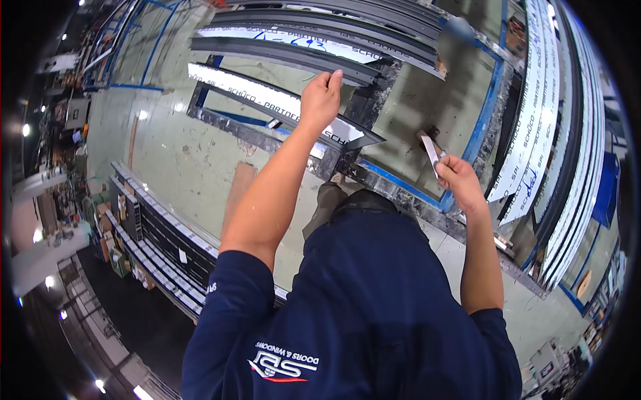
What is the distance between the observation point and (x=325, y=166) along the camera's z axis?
0.55m

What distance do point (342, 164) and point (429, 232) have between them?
1.11 meters

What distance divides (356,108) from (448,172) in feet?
0.94

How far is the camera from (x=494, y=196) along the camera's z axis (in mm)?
400

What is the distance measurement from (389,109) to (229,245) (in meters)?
1.27

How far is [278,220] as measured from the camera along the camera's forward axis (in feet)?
1.06

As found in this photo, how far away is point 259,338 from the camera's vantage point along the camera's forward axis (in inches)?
6.80

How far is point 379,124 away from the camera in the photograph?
3.997 ft

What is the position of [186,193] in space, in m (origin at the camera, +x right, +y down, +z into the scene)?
(-1.331, -0.111, 1.750)

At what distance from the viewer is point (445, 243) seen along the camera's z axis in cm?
131.1

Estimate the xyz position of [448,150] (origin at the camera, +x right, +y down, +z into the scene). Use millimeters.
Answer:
(849, -357, 1126)

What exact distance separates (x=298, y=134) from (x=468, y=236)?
39.9 centimetres

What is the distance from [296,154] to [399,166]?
1.11 metres

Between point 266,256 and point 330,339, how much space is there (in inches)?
7.08

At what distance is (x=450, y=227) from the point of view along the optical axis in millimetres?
504

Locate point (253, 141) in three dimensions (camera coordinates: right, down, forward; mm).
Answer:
(-203, -192, 589)

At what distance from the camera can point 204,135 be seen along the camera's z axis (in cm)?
157.9

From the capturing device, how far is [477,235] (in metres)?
0.32
